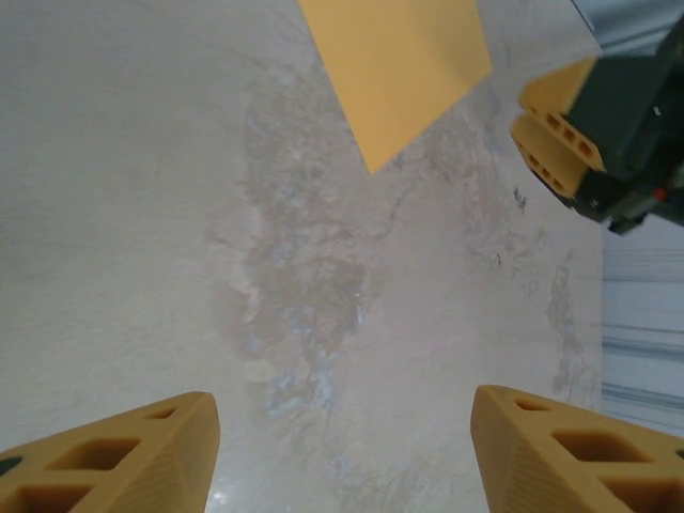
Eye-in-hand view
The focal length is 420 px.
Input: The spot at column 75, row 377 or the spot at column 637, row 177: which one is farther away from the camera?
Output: spot at column 637, row 177
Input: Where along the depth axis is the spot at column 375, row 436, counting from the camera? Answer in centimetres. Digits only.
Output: 23.8
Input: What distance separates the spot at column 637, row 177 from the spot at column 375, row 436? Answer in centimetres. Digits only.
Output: 20.1
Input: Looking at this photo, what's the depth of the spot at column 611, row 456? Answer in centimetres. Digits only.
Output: 6.9
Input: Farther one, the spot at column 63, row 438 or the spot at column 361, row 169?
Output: spot at column 361, row 169
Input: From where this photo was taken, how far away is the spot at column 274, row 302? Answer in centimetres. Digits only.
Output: 18.7
